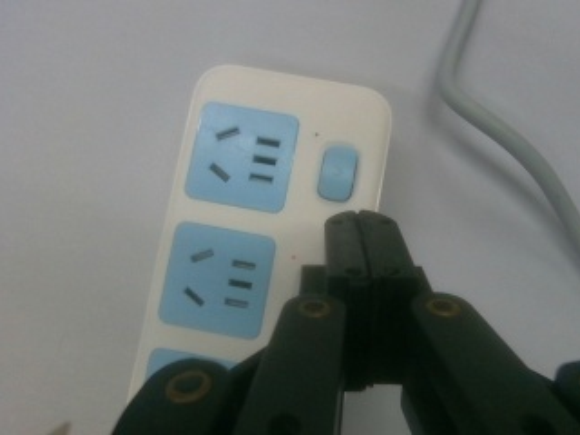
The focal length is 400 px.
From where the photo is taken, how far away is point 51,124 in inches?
6.86

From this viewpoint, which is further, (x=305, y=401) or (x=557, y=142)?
(x=557, y=142)

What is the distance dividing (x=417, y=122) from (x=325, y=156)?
5.4 cm

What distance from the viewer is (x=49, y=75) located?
17.6 centimetres

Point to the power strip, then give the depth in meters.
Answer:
(238, 240), 0.134 meters

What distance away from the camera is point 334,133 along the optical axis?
0.445ft

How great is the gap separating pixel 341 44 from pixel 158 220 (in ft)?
0.352

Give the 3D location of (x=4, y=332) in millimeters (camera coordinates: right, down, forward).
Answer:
(-115, 46, 168)

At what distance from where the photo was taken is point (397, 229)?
9.5 centimetres

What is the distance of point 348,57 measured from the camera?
0.167 m

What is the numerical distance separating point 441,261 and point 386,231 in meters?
0.076

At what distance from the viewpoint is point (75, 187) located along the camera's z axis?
171 mm

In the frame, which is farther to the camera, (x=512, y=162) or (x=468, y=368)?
(x=512, y=162)

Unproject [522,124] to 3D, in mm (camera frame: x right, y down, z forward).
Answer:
(99, -40, 159)

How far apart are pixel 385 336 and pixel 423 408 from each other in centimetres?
1.5

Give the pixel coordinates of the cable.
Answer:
(517, 153)

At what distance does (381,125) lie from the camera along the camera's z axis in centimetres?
13.5

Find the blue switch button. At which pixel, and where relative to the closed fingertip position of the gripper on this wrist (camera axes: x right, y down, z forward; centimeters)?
[339, 173], offset (-0.1, -2.2, 2.3)

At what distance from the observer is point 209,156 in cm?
13.8

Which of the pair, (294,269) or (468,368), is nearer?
(468,368)
